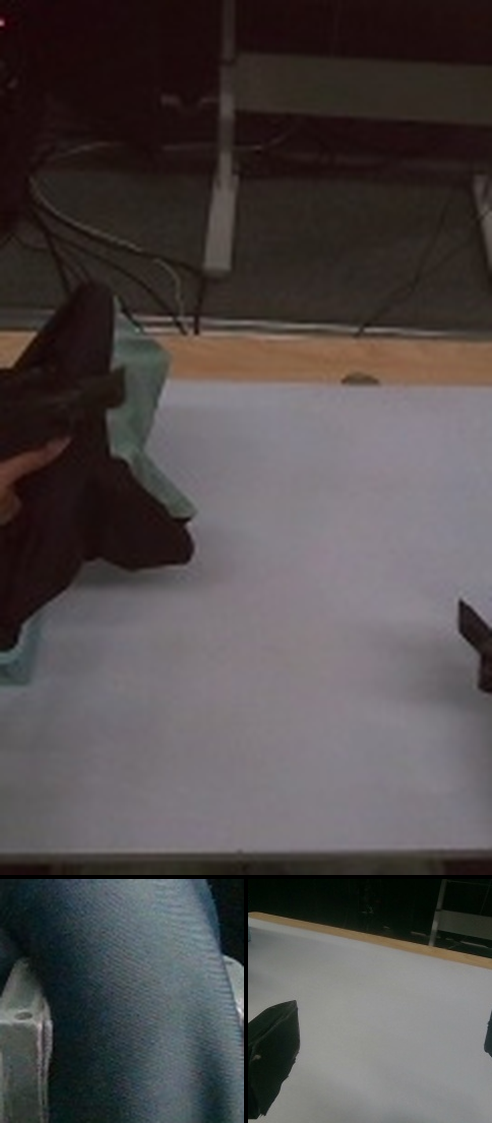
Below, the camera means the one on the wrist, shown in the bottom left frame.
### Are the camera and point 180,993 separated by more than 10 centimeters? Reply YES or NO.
NO

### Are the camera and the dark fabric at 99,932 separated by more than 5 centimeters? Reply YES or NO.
YES

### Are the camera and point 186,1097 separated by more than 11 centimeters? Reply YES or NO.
NO

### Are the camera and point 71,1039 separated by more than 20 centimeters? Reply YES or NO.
NO

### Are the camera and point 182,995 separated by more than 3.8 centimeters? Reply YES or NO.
YES

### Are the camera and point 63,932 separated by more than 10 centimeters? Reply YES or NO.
NO

